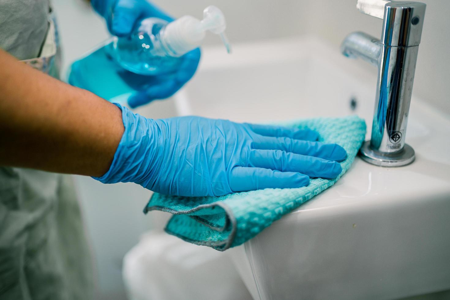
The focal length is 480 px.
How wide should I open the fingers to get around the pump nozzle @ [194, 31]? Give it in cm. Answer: 3.2
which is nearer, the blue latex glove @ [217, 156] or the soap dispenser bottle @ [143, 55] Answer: blue latex glove
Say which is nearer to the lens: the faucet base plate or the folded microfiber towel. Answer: folded microfiber towel
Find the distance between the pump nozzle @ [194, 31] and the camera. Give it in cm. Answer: 49.7
